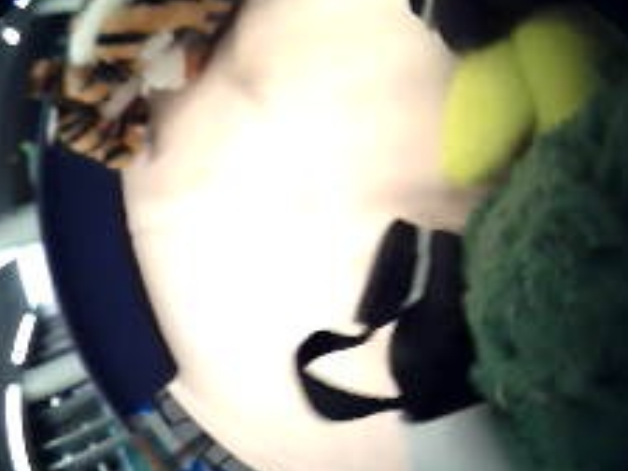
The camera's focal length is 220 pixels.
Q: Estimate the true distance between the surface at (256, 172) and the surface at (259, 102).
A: 32 mm
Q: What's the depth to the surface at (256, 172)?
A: 91 mm
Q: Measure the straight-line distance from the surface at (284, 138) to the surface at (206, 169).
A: 52 mm
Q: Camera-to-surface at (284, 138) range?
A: 82 mm
